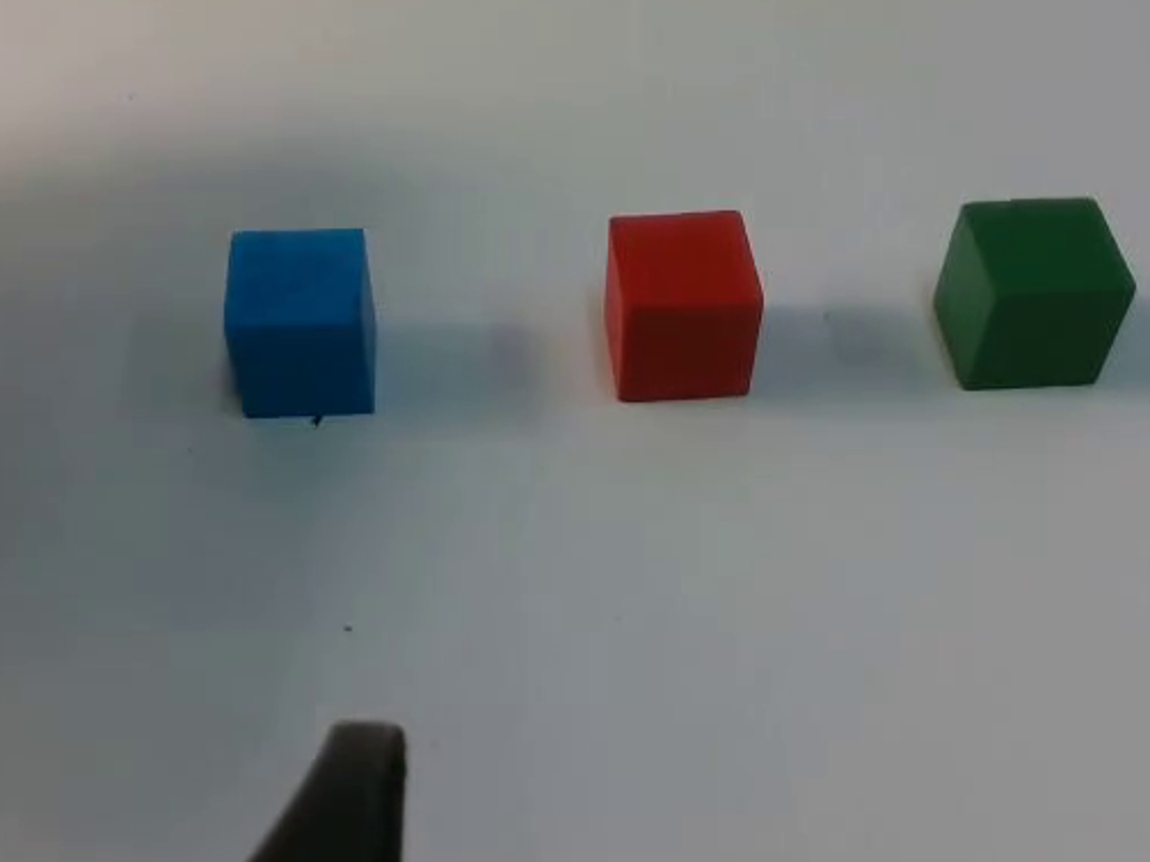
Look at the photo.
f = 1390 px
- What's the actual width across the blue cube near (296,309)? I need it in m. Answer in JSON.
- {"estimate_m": 0.054}
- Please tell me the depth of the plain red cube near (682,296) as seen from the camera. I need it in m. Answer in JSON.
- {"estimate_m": 0.493}
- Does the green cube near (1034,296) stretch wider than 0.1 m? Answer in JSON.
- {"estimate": false}
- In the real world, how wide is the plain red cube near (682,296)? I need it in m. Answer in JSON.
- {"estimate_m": 0.057}
